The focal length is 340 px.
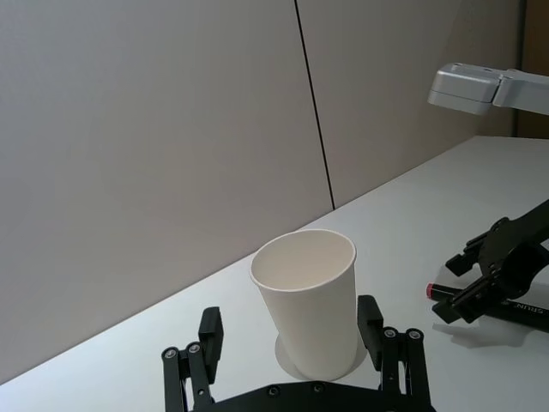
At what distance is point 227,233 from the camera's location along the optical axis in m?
0.505

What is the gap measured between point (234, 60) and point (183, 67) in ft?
0.230

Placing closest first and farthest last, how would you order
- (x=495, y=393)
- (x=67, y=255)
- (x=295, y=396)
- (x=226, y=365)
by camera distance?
1. (x=295, y=396)
2. (x=495, y=393)
3. (x=226, y=365)
4. (x=67, y=255)

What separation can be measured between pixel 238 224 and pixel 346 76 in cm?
29.0

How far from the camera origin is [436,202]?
0.541 m

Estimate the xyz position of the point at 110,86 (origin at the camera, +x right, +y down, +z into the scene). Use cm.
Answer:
(-18.8, -13.0, 38.0)

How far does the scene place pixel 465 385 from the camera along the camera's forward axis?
26.7 cm

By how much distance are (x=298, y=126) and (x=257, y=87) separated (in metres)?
0.090

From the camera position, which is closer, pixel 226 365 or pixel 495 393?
pixel 495 393

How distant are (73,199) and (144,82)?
0.160 meters

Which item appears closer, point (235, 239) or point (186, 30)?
point (186, 30)

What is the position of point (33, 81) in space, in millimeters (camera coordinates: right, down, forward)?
(-248, -123, 343)

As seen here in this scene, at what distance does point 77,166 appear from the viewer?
1.258 ft

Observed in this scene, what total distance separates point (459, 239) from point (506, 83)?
0.860 feet

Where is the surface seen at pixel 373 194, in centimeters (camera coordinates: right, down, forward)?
(17.5, -1.2, 60.9)

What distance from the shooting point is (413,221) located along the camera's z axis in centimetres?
50.1

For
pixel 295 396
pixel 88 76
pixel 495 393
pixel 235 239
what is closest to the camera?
pixel 295 396

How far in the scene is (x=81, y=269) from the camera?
1.356 feet

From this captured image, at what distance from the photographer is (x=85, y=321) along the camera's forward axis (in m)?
0.429

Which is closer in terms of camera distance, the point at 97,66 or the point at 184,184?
the point at 97,66

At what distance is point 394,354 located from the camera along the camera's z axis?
0.139m

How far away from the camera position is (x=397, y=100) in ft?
1.986

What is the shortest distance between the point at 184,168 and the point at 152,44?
0.153m
